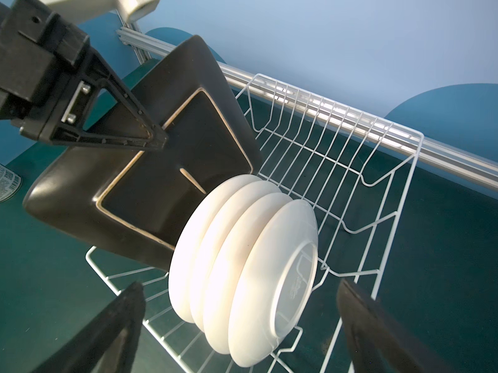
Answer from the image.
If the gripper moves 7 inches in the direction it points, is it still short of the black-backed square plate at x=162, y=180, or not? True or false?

False.

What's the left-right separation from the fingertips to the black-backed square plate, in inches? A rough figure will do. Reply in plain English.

From here, 3 inches left.

